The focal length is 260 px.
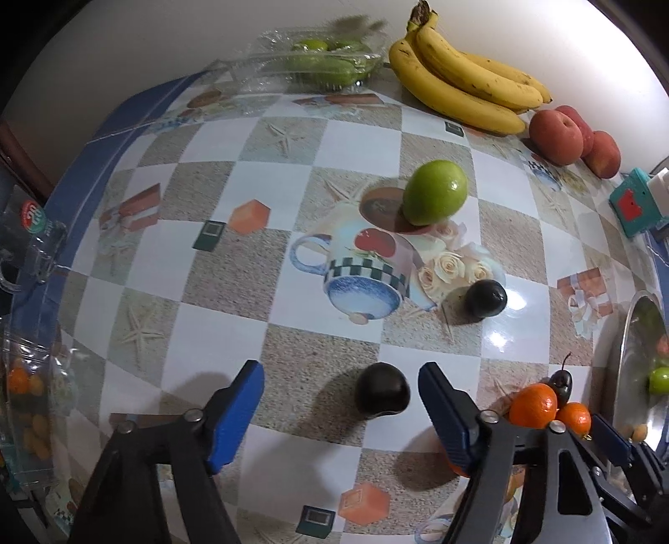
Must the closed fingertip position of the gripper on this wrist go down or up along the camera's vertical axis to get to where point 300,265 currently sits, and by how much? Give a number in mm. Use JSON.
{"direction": "up", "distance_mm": 53}

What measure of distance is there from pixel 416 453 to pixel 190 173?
274mm

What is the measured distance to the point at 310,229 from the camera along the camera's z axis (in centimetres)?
16.7

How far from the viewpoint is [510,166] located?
0.618ft

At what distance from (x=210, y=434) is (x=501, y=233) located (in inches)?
8.50

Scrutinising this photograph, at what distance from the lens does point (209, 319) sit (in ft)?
0.490

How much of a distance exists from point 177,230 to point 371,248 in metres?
0.150

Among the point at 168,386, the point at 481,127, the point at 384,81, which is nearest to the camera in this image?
the point at 168,386

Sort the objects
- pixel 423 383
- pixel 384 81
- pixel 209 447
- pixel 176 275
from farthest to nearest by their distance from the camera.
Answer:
pixel 384 81 > pixel 176 275 > pixel 423 383 > pixel 209 447

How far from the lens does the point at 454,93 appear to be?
0.184 metres

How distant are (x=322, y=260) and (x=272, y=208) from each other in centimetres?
5.6

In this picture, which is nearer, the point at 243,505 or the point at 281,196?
the point at 243,505

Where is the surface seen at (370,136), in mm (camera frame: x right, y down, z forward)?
(28, -138, 193)

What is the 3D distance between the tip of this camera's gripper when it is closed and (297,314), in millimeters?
39

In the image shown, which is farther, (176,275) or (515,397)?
(176,275)

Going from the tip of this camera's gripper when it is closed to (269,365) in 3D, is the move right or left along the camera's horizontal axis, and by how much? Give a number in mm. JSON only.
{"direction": "left", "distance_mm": 40}

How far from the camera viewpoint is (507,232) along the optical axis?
0.549ft

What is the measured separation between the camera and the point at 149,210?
175mm

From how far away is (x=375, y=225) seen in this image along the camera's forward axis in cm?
16.8

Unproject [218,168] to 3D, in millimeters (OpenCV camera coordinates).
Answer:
(-103, -108, 184)

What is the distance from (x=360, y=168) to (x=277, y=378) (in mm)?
161

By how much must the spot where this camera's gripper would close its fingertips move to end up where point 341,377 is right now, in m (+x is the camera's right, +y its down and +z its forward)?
(0.002, 0.012, 0.010)

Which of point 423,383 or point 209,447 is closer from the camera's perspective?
point 209,447

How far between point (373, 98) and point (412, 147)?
0.093 meters

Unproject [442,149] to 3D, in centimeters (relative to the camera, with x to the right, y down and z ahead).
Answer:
(9.3, -13.0, 19.0)

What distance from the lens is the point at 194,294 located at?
0.154 m

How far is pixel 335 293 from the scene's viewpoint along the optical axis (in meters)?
0.154
